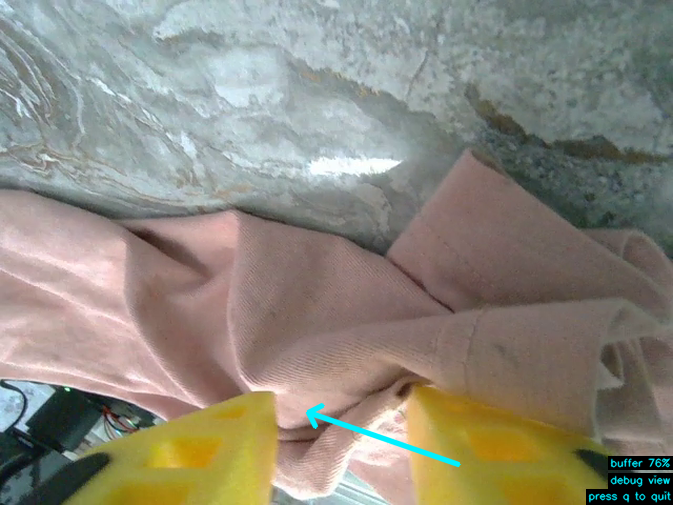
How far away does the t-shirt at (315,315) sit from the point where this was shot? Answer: about 4.8 in
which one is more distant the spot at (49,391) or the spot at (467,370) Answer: the spot at (49,391)
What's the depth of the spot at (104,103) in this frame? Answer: about 5.2 in
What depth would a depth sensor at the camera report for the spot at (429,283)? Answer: about 4.2 in
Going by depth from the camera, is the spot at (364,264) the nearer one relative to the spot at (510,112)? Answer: no
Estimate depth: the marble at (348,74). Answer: about 3.6 in
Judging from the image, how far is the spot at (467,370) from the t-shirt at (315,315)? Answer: about 2.1 in
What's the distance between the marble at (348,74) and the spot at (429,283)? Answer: about 2.2 in
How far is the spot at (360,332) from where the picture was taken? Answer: about 3.9 in
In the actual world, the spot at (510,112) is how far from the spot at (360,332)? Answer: about 2.3 in
